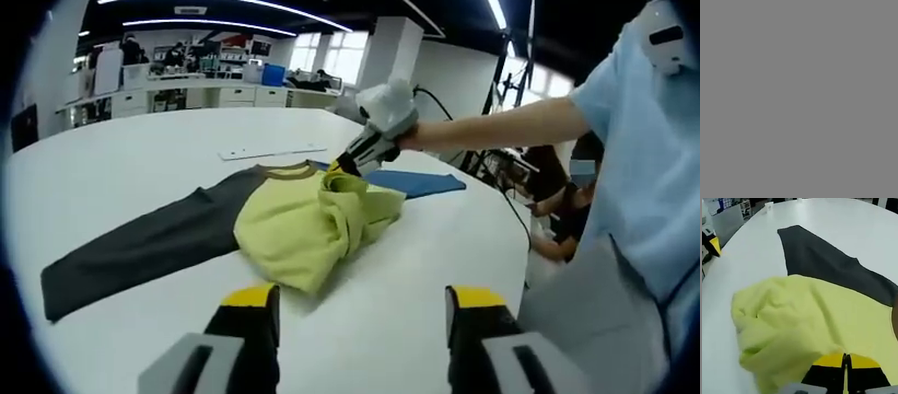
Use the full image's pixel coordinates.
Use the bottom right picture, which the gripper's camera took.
**How far from the camera would you say the spot at column 779, row 284 is (millimetres)?**
219 mm.

**Determine the additional camera distance of the spot at column 748, row 225 over the spot at column 782, row 347. Use millimetres.**
464 mm.

**The spot at column 861, row 213 is how far from the camera (millimetres)?**
569 mm.

**What's the z-distance of the spot at column 841, row 365 from the camera (millimetres)?**
84 mm.

